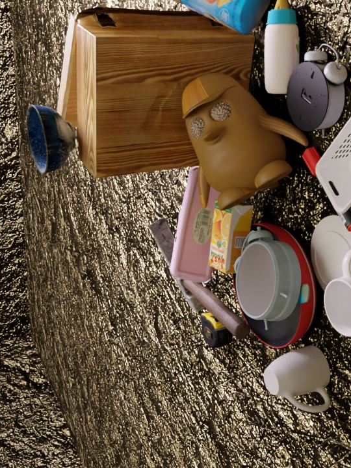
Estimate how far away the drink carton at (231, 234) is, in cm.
100.5
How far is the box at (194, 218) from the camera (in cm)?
108.7
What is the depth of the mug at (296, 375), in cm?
94.8
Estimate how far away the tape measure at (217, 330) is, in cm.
124.7
